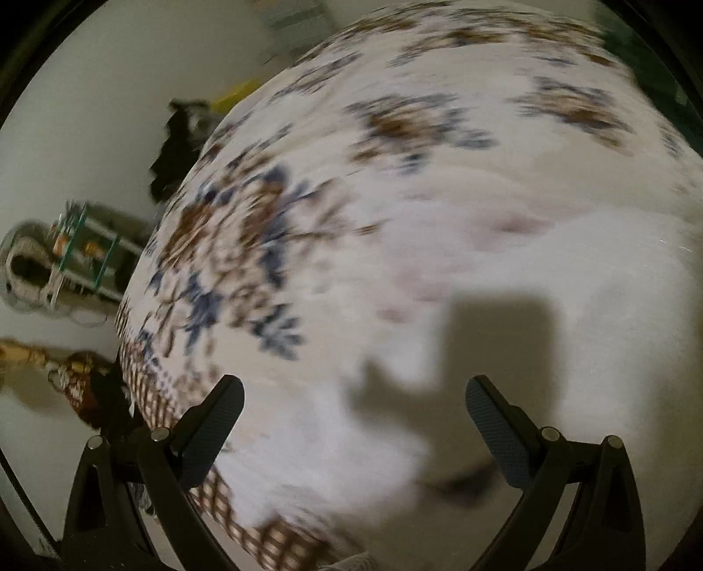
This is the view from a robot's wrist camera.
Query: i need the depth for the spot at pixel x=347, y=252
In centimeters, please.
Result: about 26.1 cm
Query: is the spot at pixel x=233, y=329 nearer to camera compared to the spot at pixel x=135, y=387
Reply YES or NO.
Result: YES
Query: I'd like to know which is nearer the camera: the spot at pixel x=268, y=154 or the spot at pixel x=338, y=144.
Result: the spot at pixel x=338, y=144
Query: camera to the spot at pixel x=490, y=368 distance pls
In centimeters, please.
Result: about 17.9 cm
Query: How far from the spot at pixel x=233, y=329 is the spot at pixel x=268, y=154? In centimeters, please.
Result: about 28.5 cm
